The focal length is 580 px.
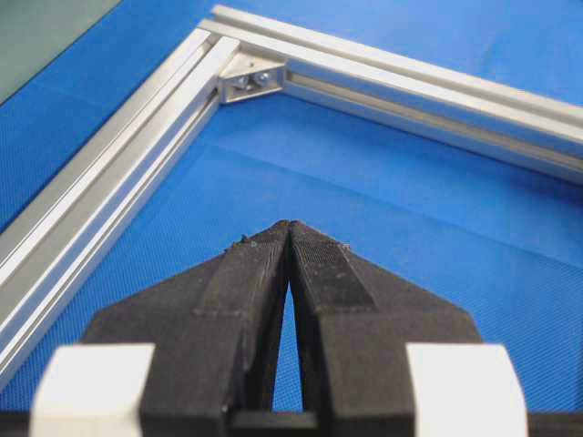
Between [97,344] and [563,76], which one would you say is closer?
[97,344]

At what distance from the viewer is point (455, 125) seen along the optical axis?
319 mm

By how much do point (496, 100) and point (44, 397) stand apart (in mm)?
290

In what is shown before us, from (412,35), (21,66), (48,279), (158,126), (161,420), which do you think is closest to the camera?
(161,420)

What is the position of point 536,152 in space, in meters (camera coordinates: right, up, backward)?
(0.136, 0.033, -0.308)

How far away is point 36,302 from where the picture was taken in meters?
0.23

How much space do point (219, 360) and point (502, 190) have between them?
0.27 metres

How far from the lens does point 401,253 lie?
27.5 centimetres

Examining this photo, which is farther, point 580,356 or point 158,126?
point 158,126

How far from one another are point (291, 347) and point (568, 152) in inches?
7.15

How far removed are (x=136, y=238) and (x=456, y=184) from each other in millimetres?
167

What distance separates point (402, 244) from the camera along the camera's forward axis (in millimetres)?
279

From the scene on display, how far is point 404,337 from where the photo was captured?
0.237 ft

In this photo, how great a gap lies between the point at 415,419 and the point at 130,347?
0.04 metres

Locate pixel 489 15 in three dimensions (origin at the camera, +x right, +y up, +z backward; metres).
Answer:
(0.153, 0.147, -0.424)

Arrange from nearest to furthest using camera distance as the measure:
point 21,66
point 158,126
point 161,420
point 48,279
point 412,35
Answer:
point 161,420
point 48,279
point 158,126
point 21,66
point 412,35

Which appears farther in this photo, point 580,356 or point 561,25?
point 561,25

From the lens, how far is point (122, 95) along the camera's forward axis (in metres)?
0.34

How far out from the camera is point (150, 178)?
0.946 feet

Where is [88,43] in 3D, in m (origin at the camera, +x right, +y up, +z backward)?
(-0.124, 0.111, -0.373)

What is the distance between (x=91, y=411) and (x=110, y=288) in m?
0.20

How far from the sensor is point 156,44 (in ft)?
1.24

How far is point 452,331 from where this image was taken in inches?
2.86
